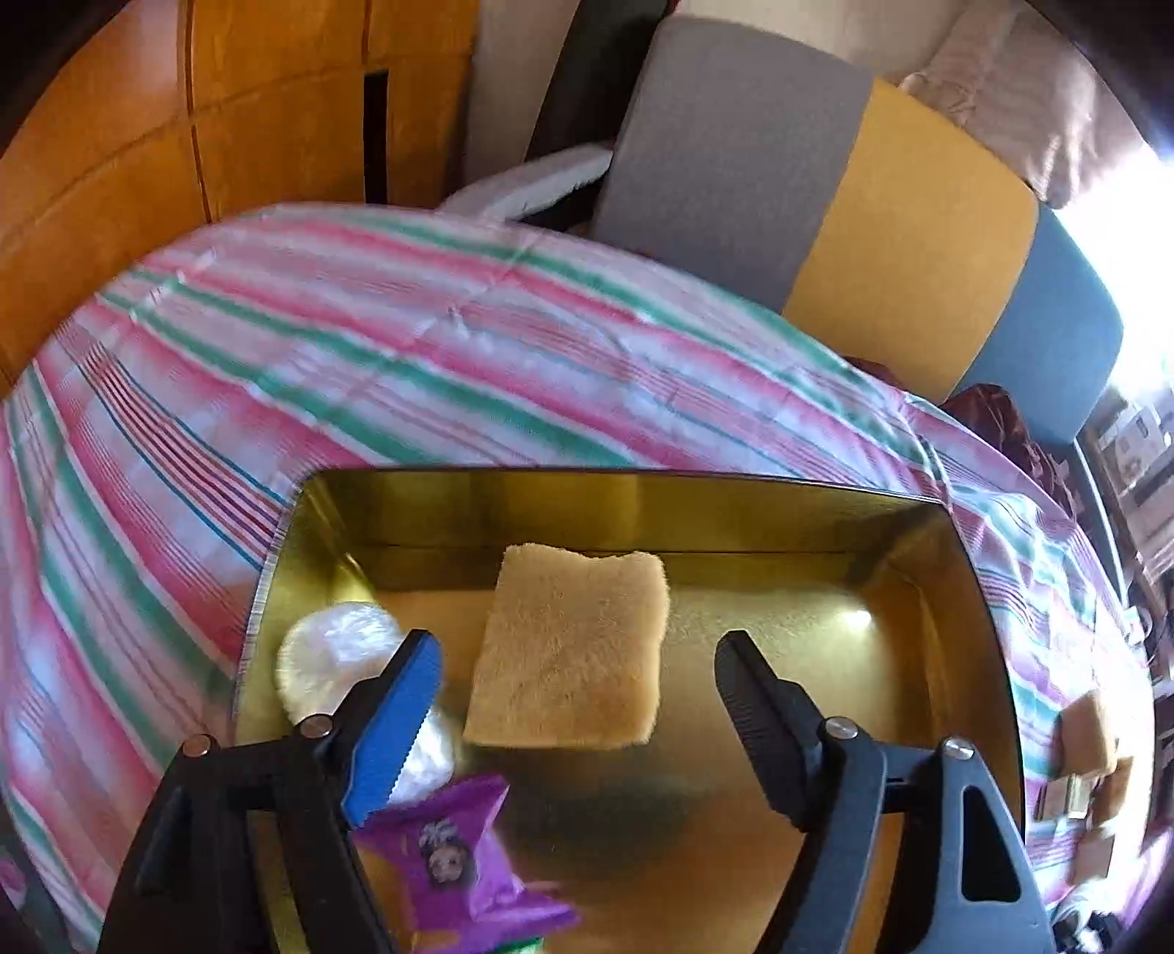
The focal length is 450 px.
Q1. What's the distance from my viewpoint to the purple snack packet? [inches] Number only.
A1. 3.6

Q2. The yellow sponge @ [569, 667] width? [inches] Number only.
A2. 2.0

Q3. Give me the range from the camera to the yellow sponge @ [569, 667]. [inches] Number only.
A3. 4.9

